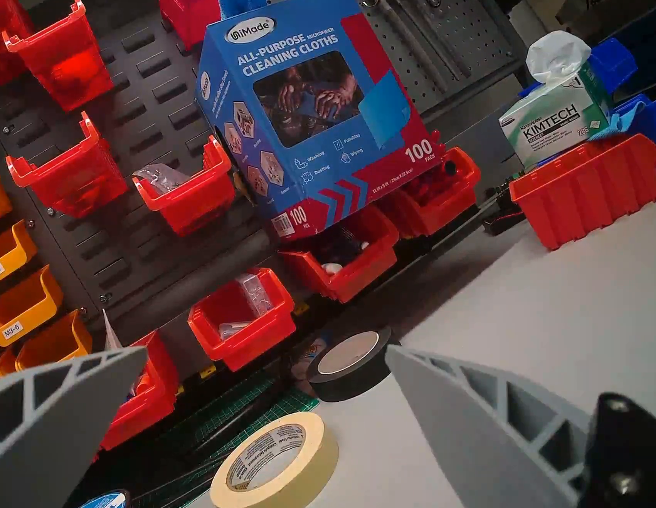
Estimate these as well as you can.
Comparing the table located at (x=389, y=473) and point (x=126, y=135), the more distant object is point (x=126, y=135).
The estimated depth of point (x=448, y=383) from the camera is 0.082m.
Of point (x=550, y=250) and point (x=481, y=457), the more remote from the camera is point (x=550, y=250).
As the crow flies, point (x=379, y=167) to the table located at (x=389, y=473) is 0.287m.
